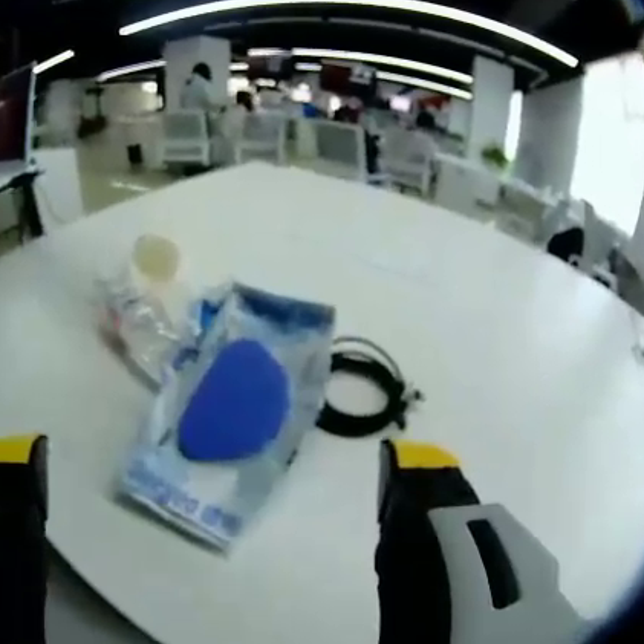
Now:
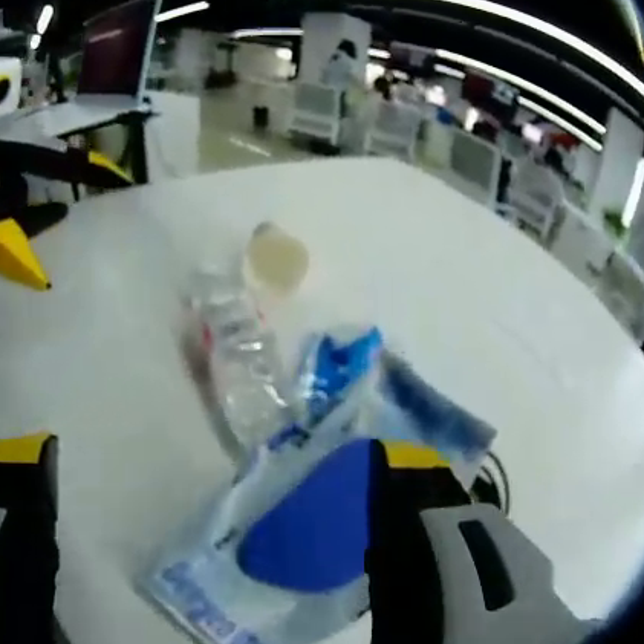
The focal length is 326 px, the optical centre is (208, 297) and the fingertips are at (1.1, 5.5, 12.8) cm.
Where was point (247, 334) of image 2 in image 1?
[140, 303]
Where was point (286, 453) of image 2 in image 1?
[187, 368]
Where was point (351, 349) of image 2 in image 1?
[223, 301]
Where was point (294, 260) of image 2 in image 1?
[169, 255]
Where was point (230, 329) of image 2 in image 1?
[128, 303]
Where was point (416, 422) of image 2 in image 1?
[273, 322]
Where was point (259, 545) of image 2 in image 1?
[191, 433]
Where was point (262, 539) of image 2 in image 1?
[191, 428]
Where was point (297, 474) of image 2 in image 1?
[198, 378]
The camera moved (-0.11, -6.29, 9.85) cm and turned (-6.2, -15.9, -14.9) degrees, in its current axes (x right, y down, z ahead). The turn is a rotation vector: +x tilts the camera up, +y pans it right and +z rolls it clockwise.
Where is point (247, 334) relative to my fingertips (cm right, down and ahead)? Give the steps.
Match in image 1: (140, 303)
Lens distortion: small
Corrected for the turn = (140, 303) rotated by (6.2, 15.9, 14.9) degrees = (236, 262)
Shift in y = 262 − 334 = -72 px
Pixels from centre = 262 − 297 = -35 px
Depth = (focal length × move down − pixels from centre × move ahead) / shift = (326 × (-6.29) − (-35) × 9.85) / (-72) = (-2050.54 − (-344.75)) / (-72) = -1705.79 / (-72) = 23.7 cm
Right of the camera = (x − centre x) × depth / focal length = (247 − 208) × 23.7 / 326 = 2.8 cm
Down from the camera = (y − centre y) × depth / focal length = (334 − 297) × 23.7 / 326 = 2.7 cm
From the fingertips = (right, down, depth) − fingertips = (2.8, 2.7, 23.7) − (1.1, 5.5, 12.8) = (1.7, -2.8, 10.9) cm
Between the fingers? no
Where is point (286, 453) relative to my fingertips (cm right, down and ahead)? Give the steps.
Match in image 1: (187, 368)
Lens distortion: too large to triangulate
Estimated depth ≈ 18.1 cm
Right of the camera ≈ 4.9 cm
Down from the camera ≈ 9.6 cm
From the fingertips = (right, down, depth) − fingertips = (4.9, 9.6, 18.1) − (1.1, 5.5, 12.8) = (3.8, 4.1, 5.3) cm
Between the fingers? no
